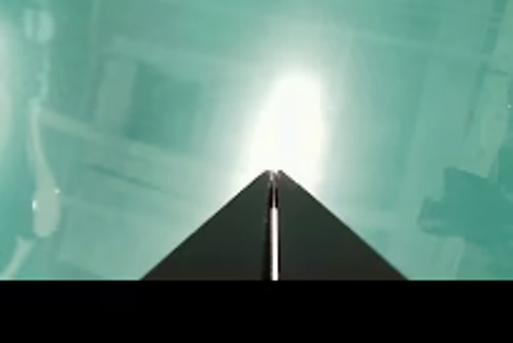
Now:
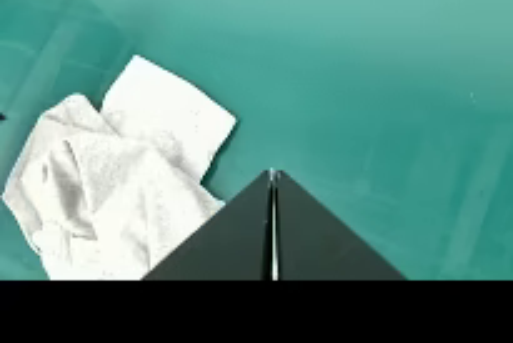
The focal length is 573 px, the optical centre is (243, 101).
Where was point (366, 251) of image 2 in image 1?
on the gripper
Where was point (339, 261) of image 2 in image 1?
on the gripper
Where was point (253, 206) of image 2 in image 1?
on the gripper
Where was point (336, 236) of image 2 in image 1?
on the gripper
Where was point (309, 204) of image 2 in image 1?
on the gripper
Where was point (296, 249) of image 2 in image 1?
on the gripper
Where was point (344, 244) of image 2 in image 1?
on the gripper
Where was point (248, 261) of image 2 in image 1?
on the gripper
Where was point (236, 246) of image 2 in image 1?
on the gripper
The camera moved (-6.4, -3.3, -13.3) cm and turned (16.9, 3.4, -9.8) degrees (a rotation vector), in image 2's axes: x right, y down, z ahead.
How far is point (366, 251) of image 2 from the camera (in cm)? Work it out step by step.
In image 1: it moves with the camera, so can't triangulate
Depth: about 11.4 cm
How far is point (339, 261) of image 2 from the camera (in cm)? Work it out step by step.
In image 1: it moves with the camera, so can't triangulate
Depth: about 10.9 cm
